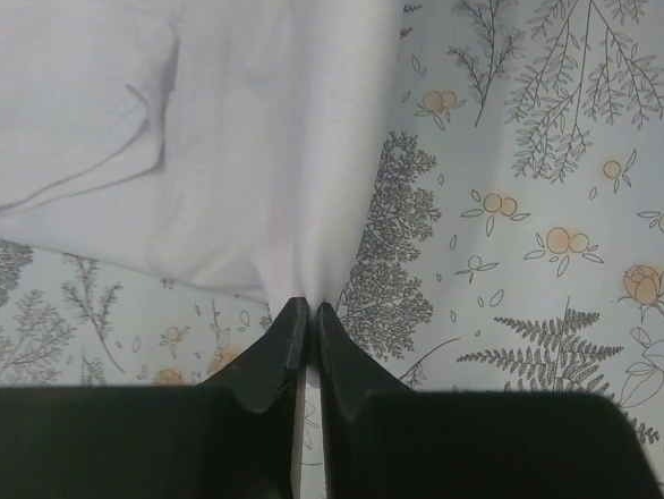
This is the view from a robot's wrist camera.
Would you say the white t-shirt at [244, 128] sits under 0.3 meters away from the camera? Reply YES or NO. YES
Please compare point [454, 211] and point [363, 104] and say which is nearer to the camera. Point [363, 104] is closer to the camera.
Give me the range from the camera to point [569, 252]. (Unit: m) No need to be exact. Roughly 0.22 meters.
i need the depth for point [93, 315]
(Unit: m) No need to be exact. Roughly 0.25 meters.
How far from the camera would you say point [182, 2] is? (Unit: m) No need to be exact. It's 0.25 meters away.
hey which is further back, point [391, 382] or point [384, 412] It would be point [391, 382].
Compute the norm of the vector from the white t-shirt at [244, 128] to point [454, 211]. (Unit: m) No need to be exact. Close to 0.12 meters.
